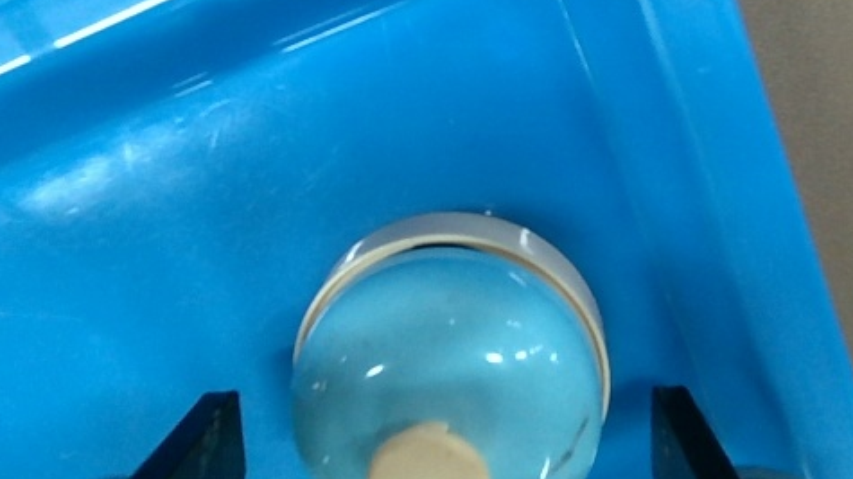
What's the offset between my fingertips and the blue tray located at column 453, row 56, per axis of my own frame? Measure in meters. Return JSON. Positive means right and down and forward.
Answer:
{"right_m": 0.003, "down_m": -0.080, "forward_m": -0.016}
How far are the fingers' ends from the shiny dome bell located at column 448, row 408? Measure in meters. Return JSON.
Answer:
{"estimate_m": 0.054}
